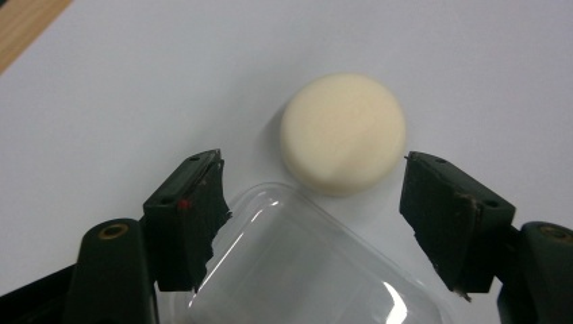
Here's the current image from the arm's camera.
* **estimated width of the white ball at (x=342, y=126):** 6 centimetres.
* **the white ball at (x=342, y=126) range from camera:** 15 centimetres.
